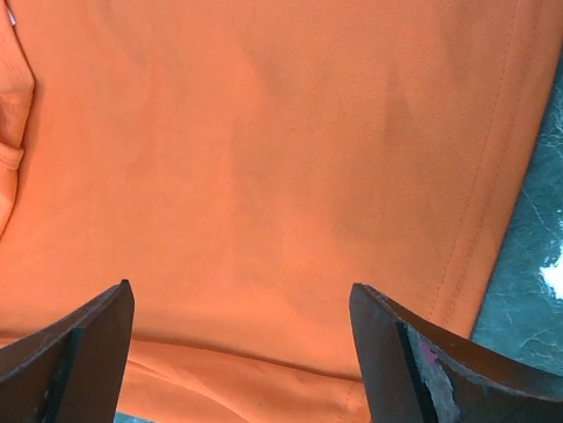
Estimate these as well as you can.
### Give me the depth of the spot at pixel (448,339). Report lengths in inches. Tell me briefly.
The estimated depth of the spot at pixel (448,339) from the camera is 3.9 in.

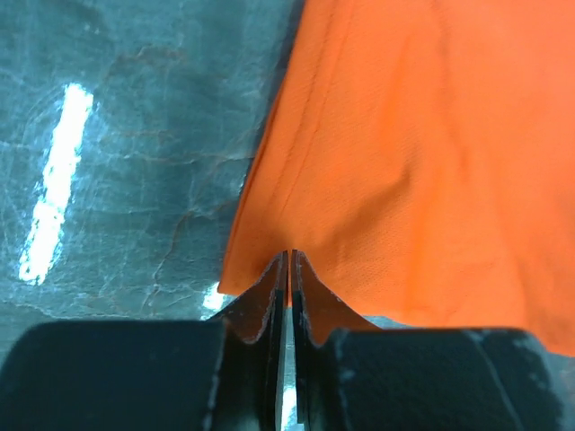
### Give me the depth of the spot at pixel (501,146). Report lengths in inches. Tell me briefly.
The estimated depth of the spot at pixel (501,146) from the camera is 7.2 in.

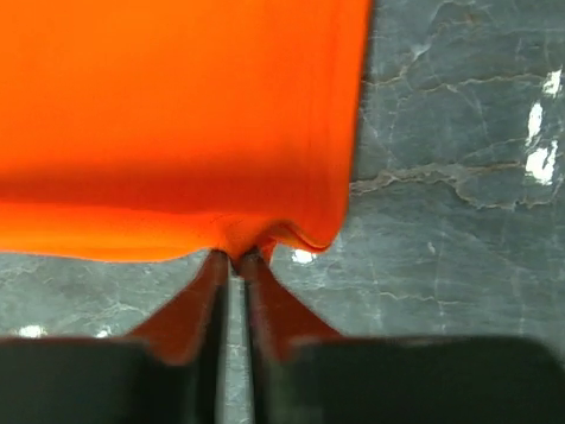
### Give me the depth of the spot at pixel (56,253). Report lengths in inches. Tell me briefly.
The estimated depth of the spot at pixel (56,253) from the camera is 9.7 in.

